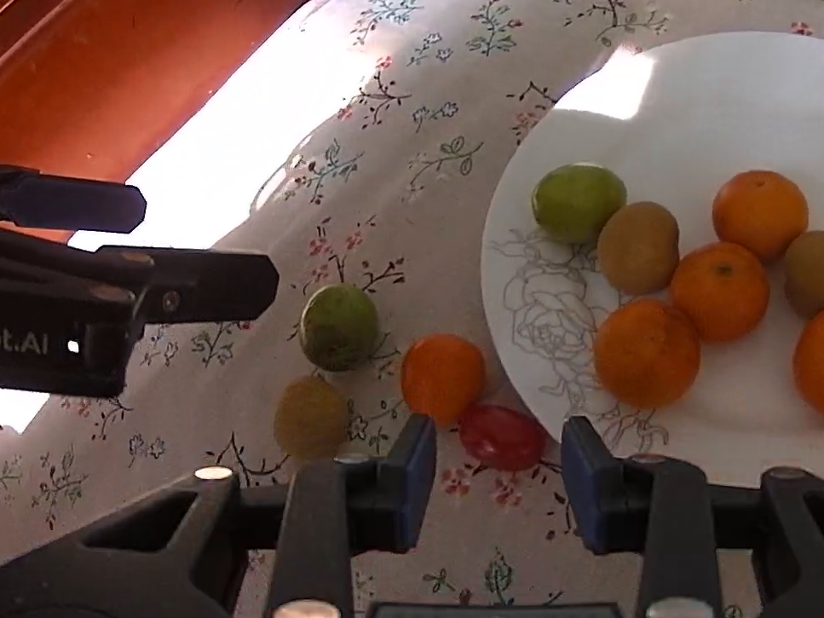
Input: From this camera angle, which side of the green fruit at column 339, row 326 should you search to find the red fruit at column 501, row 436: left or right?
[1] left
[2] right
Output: 2
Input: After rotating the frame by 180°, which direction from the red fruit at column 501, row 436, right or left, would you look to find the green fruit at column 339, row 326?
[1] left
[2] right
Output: 2
